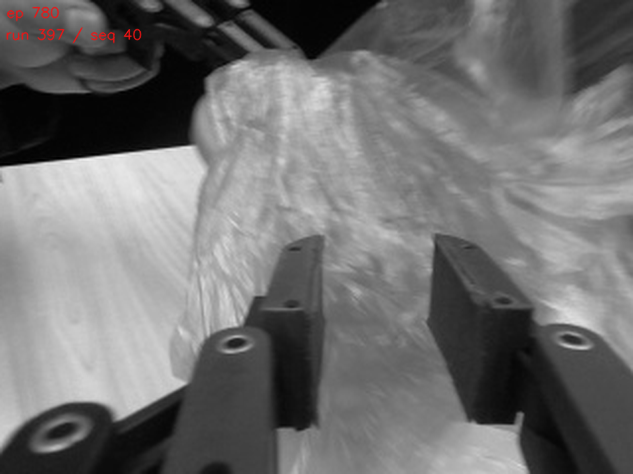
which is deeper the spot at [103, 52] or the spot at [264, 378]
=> The spot at [103, 52]
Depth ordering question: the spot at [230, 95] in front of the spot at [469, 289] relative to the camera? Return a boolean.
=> False
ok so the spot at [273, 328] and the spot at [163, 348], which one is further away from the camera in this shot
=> The spot at [163, 348]
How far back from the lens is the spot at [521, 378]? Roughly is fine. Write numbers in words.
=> Three inches
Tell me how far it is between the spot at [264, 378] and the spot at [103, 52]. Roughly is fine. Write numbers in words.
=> Nine inches
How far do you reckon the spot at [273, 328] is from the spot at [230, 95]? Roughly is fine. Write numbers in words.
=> Seven inches
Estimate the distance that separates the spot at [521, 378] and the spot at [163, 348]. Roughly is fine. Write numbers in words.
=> Twelve inches
